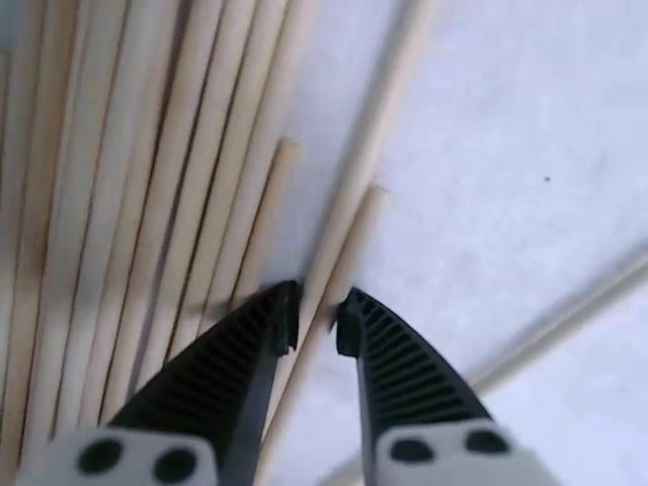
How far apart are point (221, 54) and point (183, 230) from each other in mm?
45

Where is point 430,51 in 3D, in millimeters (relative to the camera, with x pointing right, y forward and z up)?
(21, 98, 41)

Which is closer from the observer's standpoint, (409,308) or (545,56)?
(545,56)

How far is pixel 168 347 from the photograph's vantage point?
14.1 cm

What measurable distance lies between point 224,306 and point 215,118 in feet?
0.177

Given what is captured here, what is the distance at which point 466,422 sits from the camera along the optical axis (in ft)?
0.270

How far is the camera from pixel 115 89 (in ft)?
0.316

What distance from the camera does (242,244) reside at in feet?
0.394

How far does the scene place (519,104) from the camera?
103 millimetres

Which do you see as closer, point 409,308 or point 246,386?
point 246,386

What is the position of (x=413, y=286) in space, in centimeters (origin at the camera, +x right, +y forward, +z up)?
(2.3, 12.9, -1.2)

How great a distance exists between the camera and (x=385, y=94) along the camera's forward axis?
4.02 inches

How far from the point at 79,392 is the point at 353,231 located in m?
0.098

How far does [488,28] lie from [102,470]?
0.107 m

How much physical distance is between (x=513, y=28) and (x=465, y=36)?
1.0 cm

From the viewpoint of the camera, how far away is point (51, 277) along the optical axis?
11.8 centimetres

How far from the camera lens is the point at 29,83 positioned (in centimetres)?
9.5

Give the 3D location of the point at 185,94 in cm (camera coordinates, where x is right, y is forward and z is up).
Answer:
(-3.2, 10.0, 3.2)

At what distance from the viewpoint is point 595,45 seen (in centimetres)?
9.6

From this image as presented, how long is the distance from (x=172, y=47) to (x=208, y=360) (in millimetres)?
67
